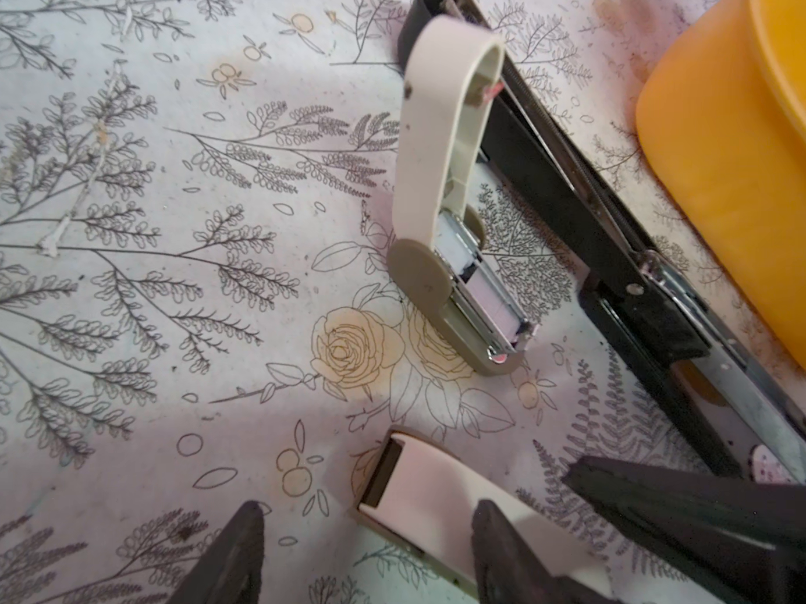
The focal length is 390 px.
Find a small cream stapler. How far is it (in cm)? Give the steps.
Location: (441, 272)
Edge pixels: (430, 21), (469, 364)
Size in pixels = √((469 - 430)² + (364 - 21)²) = 345 px
Actual size ≈ 10.3 cm
Distance = focal length · actual size / size in pixels = 390 · 10.3 / 345 = 11.6 cm
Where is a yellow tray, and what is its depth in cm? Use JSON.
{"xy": [794, 158], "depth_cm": 18.0}
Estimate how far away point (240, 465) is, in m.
0.11
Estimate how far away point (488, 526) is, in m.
0.08
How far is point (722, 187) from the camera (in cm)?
20.8
